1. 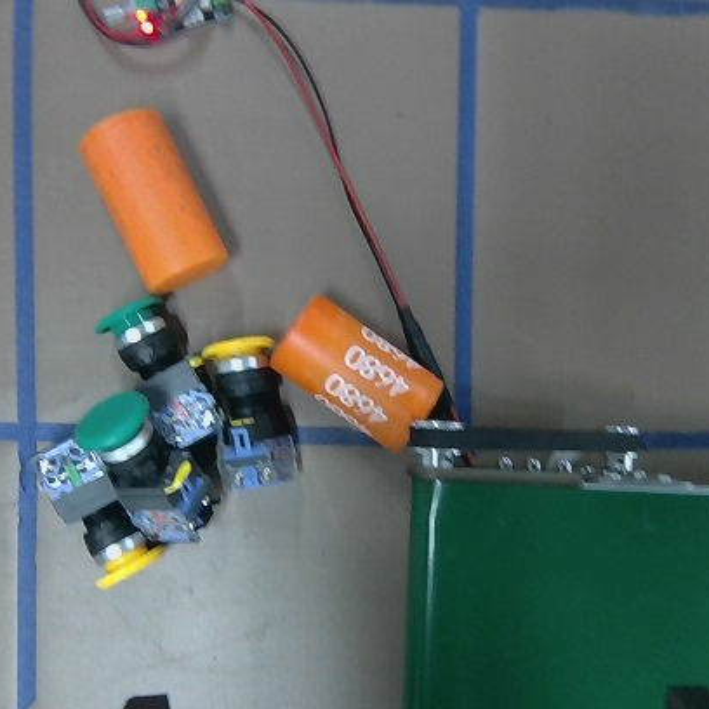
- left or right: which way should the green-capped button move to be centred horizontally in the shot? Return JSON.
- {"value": "right"}
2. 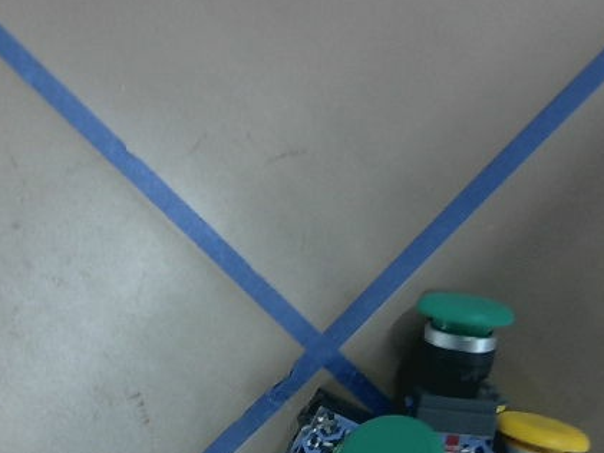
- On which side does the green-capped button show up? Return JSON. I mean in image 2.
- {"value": "right"}
